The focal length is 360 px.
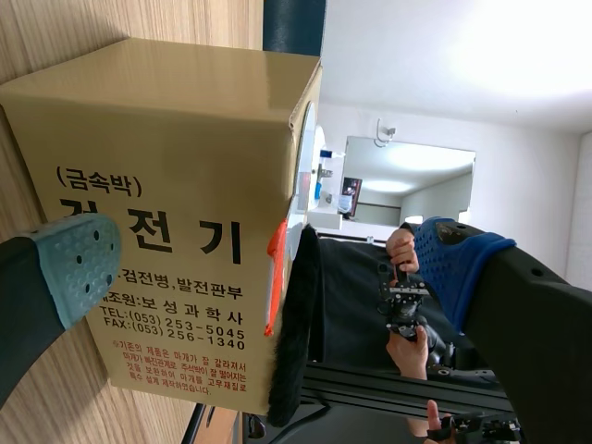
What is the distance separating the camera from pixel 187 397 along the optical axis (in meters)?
0.208

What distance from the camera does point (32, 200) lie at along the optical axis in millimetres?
142

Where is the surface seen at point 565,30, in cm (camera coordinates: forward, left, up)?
(144.4, -106.7, 76.5)

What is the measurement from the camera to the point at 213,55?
173 mm

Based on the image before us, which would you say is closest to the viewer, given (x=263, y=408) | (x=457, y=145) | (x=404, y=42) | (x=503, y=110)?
(x=263, y=408)

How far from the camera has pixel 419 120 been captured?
97.74 inches

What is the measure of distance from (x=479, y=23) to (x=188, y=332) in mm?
1764

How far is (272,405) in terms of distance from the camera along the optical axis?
186 millimetres

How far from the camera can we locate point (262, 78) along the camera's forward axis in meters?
0.148

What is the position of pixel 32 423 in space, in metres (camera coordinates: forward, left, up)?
(0.159, 0.120, -0.091)

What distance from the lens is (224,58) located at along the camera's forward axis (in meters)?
0.169

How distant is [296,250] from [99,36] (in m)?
0.137

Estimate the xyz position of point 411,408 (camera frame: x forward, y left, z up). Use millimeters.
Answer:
(782, -238, -412)

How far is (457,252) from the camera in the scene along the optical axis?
9.1cm

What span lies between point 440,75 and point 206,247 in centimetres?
212.3

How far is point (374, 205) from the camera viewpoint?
2.907 metres

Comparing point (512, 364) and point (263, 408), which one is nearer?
point (512, 364)

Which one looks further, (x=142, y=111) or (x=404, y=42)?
(x=404, y=42)

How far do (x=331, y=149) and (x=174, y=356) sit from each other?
2460 mm

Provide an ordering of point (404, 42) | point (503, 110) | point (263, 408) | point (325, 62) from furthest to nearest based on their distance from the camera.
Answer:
point (503, 110) → point (325, 62) → point (404, 42) → point (263, 408)

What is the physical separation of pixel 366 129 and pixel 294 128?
99.66 inches

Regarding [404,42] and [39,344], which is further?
[404,42]

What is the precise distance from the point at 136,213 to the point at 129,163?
0.021m
